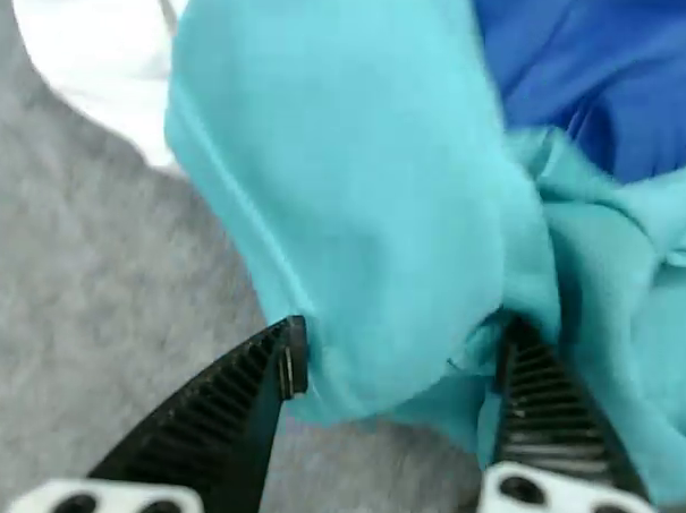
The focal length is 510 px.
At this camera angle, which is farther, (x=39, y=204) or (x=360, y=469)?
(x=360, y=469)

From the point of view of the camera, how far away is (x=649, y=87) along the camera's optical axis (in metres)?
0.142

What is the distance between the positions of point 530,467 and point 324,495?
0.131 m

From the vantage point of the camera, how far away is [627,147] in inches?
5.69

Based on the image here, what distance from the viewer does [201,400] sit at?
3.78 inches

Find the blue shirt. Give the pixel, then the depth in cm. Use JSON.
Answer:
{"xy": [590, 61], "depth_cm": 14.1}

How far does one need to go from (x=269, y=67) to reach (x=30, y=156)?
0.092 metres

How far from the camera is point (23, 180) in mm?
166

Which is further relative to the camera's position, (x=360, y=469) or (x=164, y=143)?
(x=360, y=469)

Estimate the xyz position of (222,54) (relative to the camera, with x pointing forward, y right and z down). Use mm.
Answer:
(130, -31, -51)

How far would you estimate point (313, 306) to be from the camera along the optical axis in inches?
5.44

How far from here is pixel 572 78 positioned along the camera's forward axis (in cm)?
14.1

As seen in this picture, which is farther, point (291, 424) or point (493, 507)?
point (291, 424)

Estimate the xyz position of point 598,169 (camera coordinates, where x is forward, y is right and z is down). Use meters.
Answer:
(0.150, 0.073, -0.025)

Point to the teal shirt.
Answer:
[363, 198]

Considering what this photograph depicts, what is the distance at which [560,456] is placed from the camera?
8.4 centimetres

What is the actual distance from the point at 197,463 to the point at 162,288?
0.102 m

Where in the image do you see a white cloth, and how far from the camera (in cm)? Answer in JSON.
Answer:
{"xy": [81, 50], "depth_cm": 13.4}

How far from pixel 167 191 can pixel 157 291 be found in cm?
3.5

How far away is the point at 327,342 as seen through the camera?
0.443 ft
